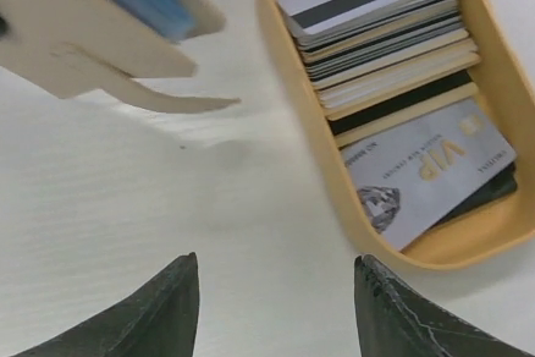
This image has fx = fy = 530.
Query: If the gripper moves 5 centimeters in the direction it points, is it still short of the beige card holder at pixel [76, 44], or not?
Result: yep
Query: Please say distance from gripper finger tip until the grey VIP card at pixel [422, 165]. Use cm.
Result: 13.8 centimeters
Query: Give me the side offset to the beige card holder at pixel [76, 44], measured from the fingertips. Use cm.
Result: left by 7.0 centimeters
